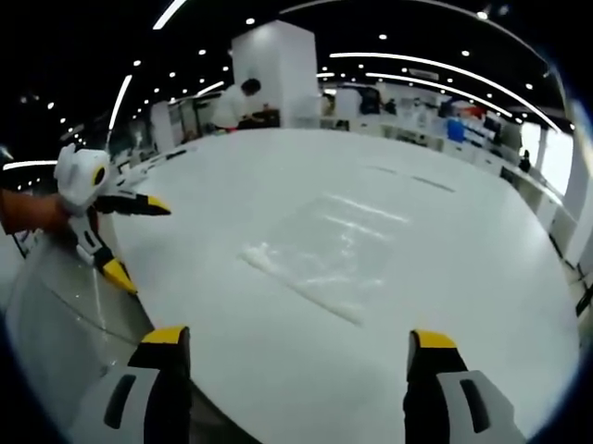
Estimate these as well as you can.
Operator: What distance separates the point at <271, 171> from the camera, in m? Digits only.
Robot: 0.49
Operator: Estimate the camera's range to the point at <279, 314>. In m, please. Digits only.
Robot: 0.18
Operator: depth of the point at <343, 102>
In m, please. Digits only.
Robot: 1.86
